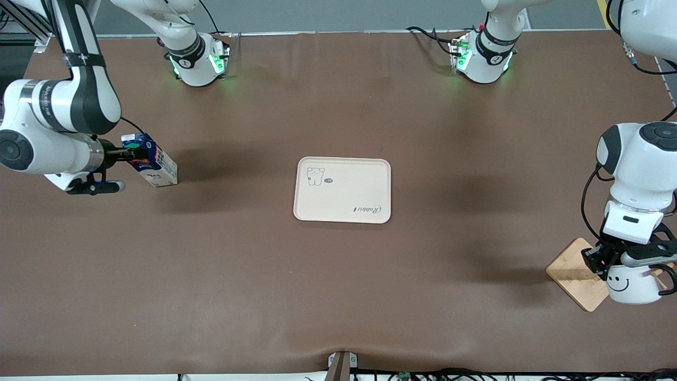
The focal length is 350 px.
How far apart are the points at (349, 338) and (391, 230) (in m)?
0.334
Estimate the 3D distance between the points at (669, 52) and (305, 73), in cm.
99.4
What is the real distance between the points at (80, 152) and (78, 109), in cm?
12.9
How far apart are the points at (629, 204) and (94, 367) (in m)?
1.321
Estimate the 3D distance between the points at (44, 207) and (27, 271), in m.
0.203
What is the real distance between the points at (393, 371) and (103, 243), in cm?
95.1
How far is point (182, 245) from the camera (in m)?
1.082
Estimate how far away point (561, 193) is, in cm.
111.9
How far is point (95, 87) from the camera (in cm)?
62.8
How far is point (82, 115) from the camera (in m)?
0.616
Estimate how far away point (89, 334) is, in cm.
99.3
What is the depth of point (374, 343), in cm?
95.6
